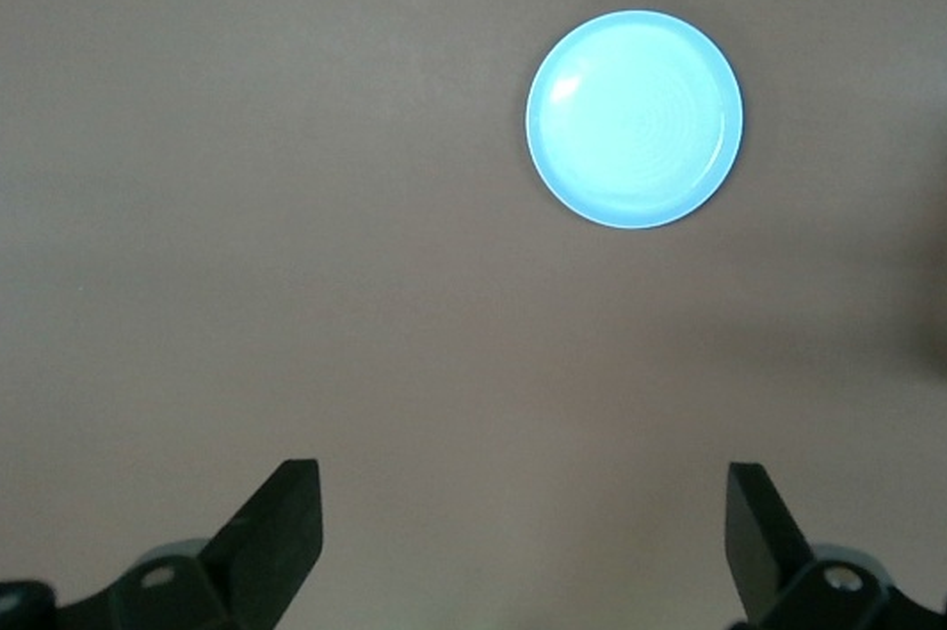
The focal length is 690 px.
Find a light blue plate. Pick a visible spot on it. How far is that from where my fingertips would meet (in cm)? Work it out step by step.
Where the fingertips would meet: at (523, 501), depth ~ 16.4 cm
Light blue plate: at (634, 116), depth ~ 60.2 cm
Forward = object depth - fingertip depth = 60.2 - 16.4 = 43.8 cm
Right of the fingertips ~ 7.0 cm
Down from the fingertips ~ -17.1 cm
Total distance = sqrt(forward**2 + right**2 + down**2) = sqrt(43.8**2 + 7.0**2 + (-17.1)**2) = 47.5 cm
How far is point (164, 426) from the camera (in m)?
0.701
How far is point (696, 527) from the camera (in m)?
0.665
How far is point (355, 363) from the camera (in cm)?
67.1
